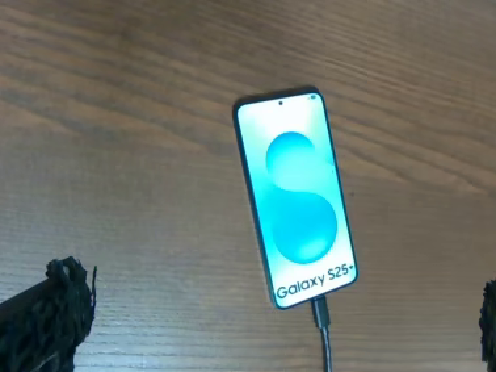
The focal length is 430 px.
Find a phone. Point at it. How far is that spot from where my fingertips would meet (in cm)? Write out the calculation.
Where the fingertips would meet: at (282, 301), depth ~ 9.5 cm
Phone: at (281, 124), depth ~ 32.2 cm
Forward = object depth - fingertip depth = 32.2 - 9.5 = 22.7 cm
Right of the fingertips ~ -0.3 cm
Down from the fingertips ~ -5.3 cm
Distance = sqrt(forward**2 + right**2 + down**2) = sqrt(22.7**2 + (-0.3)**2 + (-5.3)**2) = 23.3 cm
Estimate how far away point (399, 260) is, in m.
0.374
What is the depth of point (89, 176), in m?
0.273
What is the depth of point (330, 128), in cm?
34.1
